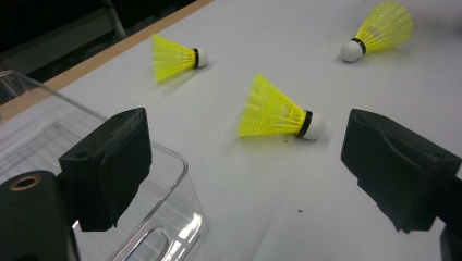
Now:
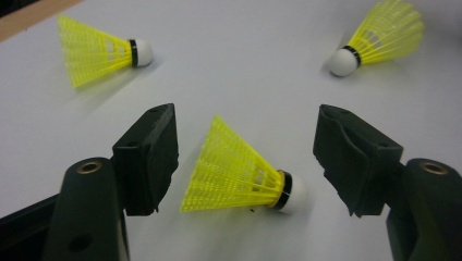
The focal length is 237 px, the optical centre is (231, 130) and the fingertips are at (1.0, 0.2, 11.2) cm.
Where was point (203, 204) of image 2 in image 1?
[250, 131]
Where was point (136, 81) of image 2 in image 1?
[196, 77]
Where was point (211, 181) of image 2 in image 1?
[254, 116]
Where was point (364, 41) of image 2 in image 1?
[366, 33]
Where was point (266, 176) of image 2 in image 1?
[293, 114]
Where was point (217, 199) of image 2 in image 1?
[259, 128]
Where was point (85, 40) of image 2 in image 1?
[168, 47]
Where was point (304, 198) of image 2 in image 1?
[322, 129]
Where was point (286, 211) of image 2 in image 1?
[308, 137]
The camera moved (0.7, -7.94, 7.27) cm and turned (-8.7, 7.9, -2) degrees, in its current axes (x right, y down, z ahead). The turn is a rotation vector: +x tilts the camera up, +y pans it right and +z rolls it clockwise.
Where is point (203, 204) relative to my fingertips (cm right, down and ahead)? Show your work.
In image 1: (250, 131)
Lens distortion: small
Without the rotation = (250, 131) rotated by (8.7, -7.9, 2) degrees = (218, 95)
Shift in y = 95 - 204 = -109 px
Pixels from centre = 95 - 130 = -35 px
Depth = (focal length * move down - pixels from centre * move ahead) / shift = (237 * (-7.94) - (-35) * 7.27) / (-109) = (-1881.78 - (-254.45)) / (-109) = -1627.33 / (-109) = 14.9 cm
Right of the camera = (x - centre x) * depth / focal length = (203 - 231) * 14.9 / 237 = -1.8 cm
Down from the camera = (y - centre y) * depth / focal length = (204 - 130) * 14.9 / 237 = 4.7 cm
Offset = (right, down, depth) - fingertips = (-1.8, 4.7, 14.9) - (1.0, 0.2, 11.2) = (-2.8, 4.5, 3.7) cm
Between the fingers? no
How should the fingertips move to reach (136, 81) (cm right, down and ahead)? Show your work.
In image 1: (196, 77)
Lens distortion: small
Without the rotation = (196, 77) rotated by (8.7, -7.9, 2) degrees = (162, 33)
Shift in y = 33 - 81 = -48 px
Pixels from centre = 33 - 130 = -97 px
Depth = (focal length * move down - pixels from centre * move ahead) / shift = (237 * (-7.94) - (-97) * 7.27) / (-48) = (-1881.78 - (-705.19)) / (-48) = -1176.59 / (-48) = 24.5 cm
Right of the camera = (x - centre x) * depth / focal length = (136 - 231) * 24.5 / 237 = -9.8 cm
Down from the camera = (y - centre y) * depth / focal length = (81 - 130) * 24.5 / 237 = -5.1 cm
Offset = (right, down, depth) - fingertips = (-9.8, -5.1, 24.5) - (1.0, 0.2, 11.2) = (-10.8, -5.3, 13.3) cm
Between the fingers? no
